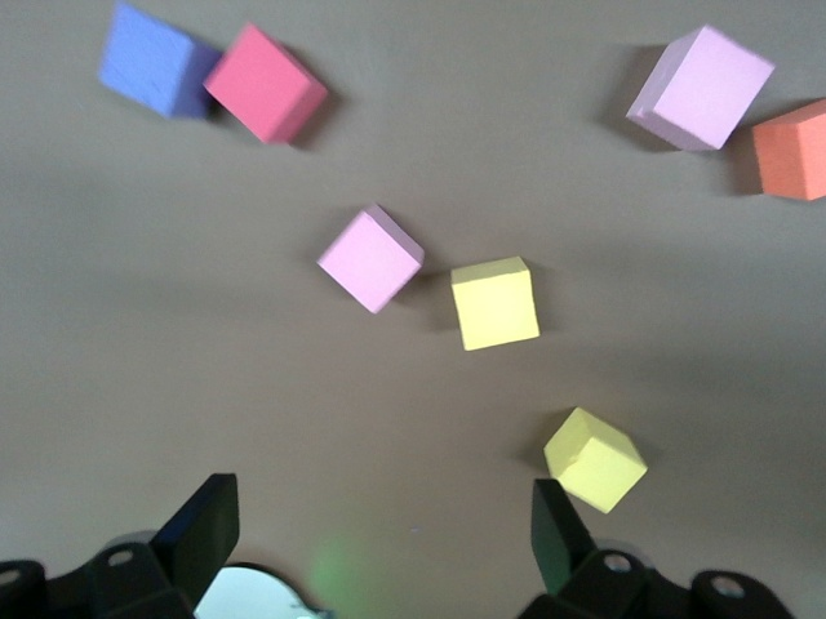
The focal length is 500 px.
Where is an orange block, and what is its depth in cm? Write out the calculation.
Pixel: (790, 142)
Opposite edges: (789, 114), (789, 196)
Size in the image = 196 - 114 = 82 px
True size ≈ 6.2 cm
Distance from the camera = focal length * true size / size in the image = 500 * 6.2 / 82 = 37.8 cm
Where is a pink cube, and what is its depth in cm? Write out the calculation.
Pixel: (701, 89)
Opposite edges: (657, 65), (742, 116)
Size in the image = sqrt((742 - 657)^2 + (116 - 65)^2) = 99 px
True size ≈ 7.5 cm
Distance from the camera = focal length * true size / size in the image = 500 * 7.5 / 99 = 37.9 cm
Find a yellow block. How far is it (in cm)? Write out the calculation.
Pixel: (492, 290)
Opposite edges: (487, 263), (503, 343)
Size in the image = sqrt((503 - 487)^2 + (343 - 263)^2) = 82 px
True size ≈ 7.1 cm
Distance from the camera = focal length * true size / size in the image = 500 * 7.1 / 82 = 43.3 cm
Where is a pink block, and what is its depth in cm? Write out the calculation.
Pixel: (260, 83)
Opposite edges: (237, 116), (292, 57)
Size in the image = sqrt((292 - 237)^2 + (116 - 57)^2) = 81 px
True size ≈ 6.2 cm
Distance from the camera = focal length * true size / size in the image = 500 * 6.2 / 81 = 38.3 cm
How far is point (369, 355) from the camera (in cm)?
50.2
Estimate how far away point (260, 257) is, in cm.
47.8
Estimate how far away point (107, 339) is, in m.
0.519
